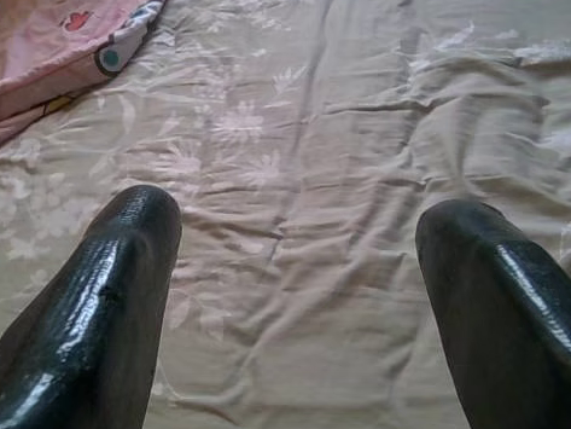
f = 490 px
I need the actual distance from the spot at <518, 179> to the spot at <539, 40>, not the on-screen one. ~239 mm
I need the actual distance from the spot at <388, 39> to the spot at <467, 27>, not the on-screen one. ~112 mm
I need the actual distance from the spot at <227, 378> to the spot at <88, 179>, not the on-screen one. ~383 mm
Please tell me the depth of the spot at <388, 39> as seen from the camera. Somewhere near 712 mm.
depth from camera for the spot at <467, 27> Roughly 682 mm from the viewpoint.
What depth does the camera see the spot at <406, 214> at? I'd say 530 mm.
